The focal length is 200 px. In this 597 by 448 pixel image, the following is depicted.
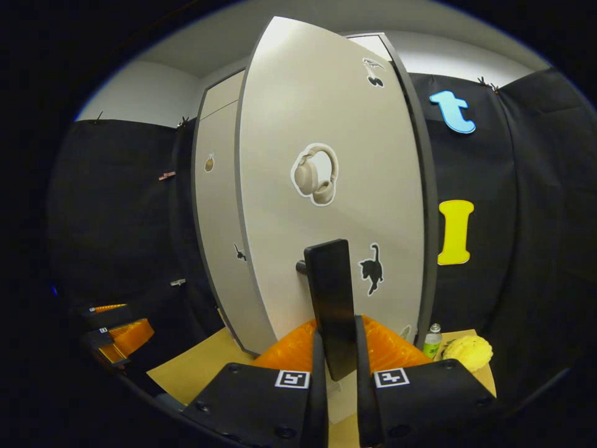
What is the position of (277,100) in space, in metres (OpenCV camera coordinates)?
(-0.023, -0.108, 0.128)

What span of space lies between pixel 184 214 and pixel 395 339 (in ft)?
3.30

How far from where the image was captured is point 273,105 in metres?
0.13

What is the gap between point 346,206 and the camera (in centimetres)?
16.4

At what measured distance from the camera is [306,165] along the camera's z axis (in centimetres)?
14.3

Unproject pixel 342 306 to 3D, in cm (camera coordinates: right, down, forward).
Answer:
(2.8, 6.3, 12.1)

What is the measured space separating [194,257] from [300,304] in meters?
0.90

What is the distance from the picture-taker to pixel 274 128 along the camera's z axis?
0.422 feet

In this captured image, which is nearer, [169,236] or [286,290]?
[286,290]

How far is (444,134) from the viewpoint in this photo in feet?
1.85

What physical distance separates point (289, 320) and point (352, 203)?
0.394ft

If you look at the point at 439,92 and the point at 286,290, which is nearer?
the point at 286,290

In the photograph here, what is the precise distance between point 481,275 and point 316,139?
924 mm

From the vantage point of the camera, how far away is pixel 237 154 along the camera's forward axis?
0.12 metres

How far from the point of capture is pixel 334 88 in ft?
0.51

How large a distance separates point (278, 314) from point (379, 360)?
0.08m

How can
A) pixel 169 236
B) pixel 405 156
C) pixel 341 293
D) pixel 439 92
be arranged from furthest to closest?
pixel 169 236 → pixel 439 92 → pixel 405 156 → pixel 341 293

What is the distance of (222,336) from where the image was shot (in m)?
0.61

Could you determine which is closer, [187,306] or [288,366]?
[288,366]

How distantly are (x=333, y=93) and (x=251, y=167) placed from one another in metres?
0.12

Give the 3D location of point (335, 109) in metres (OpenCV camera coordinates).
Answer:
(0.029, -0.122, 0.157)

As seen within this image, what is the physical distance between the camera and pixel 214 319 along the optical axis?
0.89 m

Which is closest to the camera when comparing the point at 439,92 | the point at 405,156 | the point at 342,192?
the point at 342,192
